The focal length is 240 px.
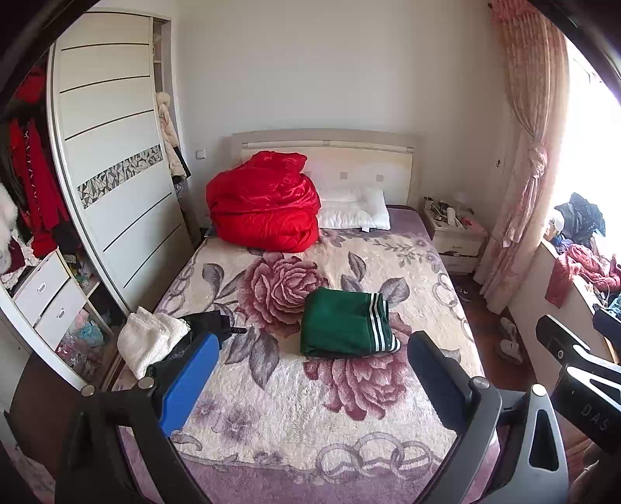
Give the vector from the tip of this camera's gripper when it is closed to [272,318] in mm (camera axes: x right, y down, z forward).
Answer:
(-154, 179, 771)

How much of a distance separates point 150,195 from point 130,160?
317mm

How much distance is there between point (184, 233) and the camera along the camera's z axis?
1835 mm

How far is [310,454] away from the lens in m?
0.50

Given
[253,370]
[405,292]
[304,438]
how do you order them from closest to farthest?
[304,438], [253,370], [405,292]

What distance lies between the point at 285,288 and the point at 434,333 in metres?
0.66

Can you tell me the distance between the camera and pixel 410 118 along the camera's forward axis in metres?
1.33

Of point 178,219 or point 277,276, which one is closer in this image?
point 277,276

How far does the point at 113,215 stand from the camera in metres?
1.03

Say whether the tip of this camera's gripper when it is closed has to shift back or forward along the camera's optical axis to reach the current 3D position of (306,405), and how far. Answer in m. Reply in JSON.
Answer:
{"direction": "forward", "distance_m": 0.500}

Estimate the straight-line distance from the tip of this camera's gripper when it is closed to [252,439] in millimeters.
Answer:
635

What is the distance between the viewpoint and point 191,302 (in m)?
0.94

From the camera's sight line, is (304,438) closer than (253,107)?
Yes

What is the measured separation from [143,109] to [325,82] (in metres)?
1.27

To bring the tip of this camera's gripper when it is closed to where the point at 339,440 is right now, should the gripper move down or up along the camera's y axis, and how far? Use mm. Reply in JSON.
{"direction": "down", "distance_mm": 469}

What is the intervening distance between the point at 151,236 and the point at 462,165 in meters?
2.38

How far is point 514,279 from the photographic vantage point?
44.73 inches

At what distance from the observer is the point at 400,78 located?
3.859 ft

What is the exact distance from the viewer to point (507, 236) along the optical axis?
1089 mm

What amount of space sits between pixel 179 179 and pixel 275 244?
1.15 m

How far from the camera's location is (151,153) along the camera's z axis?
1.25 m

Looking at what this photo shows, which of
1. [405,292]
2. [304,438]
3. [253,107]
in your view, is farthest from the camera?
[253,107]

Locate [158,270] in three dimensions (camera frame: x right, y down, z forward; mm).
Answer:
(-1145, 50, 1511)

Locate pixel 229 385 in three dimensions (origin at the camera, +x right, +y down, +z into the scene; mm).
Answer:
(-269, 394, 667)

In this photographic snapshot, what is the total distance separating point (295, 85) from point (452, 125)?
1.17 metres

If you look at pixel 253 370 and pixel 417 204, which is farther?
pixel 417 204

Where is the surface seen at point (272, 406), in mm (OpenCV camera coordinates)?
(-120, 432, 623)
